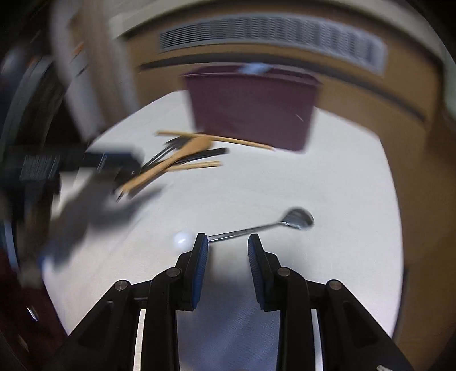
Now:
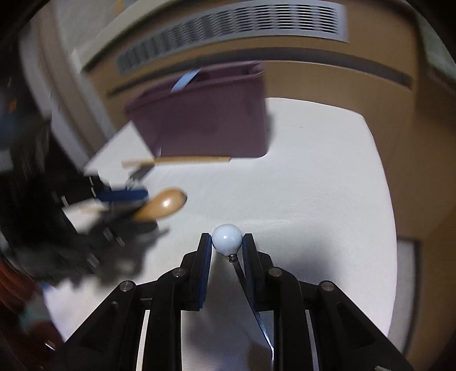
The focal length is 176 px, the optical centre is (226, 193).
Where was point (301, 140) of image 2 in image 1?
[332, 147]
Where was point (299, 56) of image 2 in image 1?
[338, 76]
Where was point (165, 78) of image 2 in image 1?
[207, 64]
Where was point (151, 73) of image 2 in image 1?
[193, 56]
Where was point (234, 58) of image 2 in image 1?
[279, 62]
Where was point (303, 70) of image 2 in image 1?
[339, 89]
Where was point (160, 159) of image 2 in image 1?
[202, 135]
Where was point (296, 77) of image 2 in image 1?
[332, 93]
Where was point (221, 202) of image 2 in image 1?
[265, 182]
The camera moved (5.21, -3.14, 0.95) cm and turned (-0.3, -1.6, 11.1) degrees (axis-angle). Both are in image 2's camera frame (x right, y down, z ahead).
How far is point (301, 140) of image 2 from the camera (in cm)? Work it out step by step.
Match in image 1: (332, 147)
Lens distortion: too large to triangulate
Estimated depth ≈ 22.0 cm
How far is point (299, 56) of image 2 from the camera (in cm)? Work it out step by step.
Match in image 1: (338, 76)
Lens distortion: too large to triangulate
Estimated depth ≈ 22.8 cm
